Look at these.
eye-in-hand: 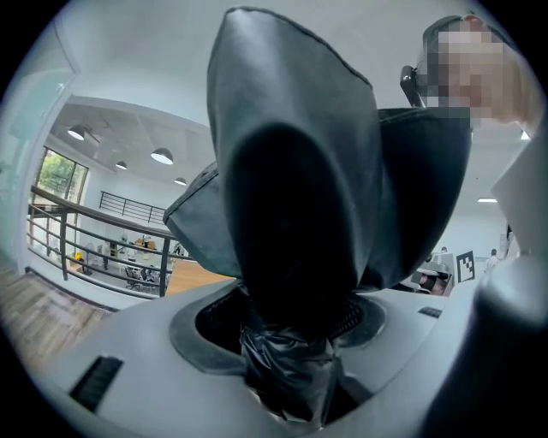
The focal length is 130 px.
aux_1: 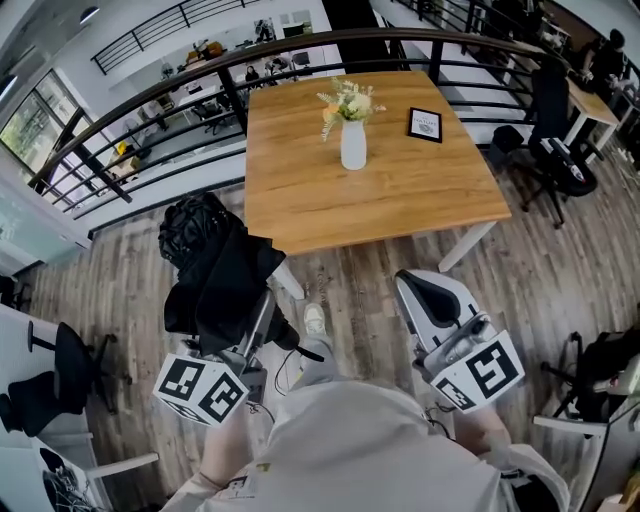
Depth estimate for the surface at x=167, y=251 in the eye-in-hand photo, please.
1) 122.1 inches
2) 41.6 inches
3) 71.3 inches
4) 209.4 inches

2

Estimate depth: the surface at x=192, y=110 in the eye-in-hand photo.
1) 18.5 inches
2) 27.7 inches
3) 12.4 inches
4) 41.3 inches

4

